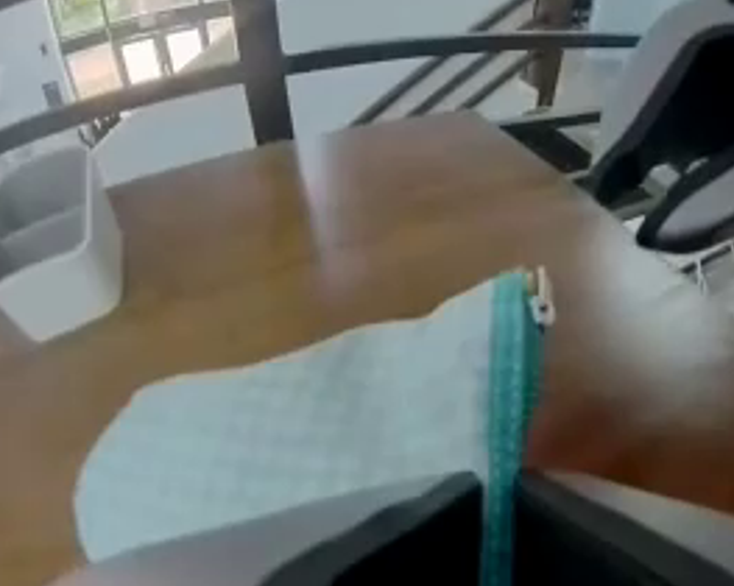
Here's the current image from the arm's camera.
Input: What distance separates the spot at column 436, row 149 from the camera (mm)?
Output: 444
Input: Using depth, how far is the spot at column 436, row 149 from the spot at column 408, row 205 (mm)?
Output: 113
Input: So how far is the spot at column 364, row 322 from the spot at column 453, row 210 (mm)?
Output: 142
Input: 200 millimeters — is the spot at column 687, row 23 closer than that to the camera? Return a boolean.
Output: True
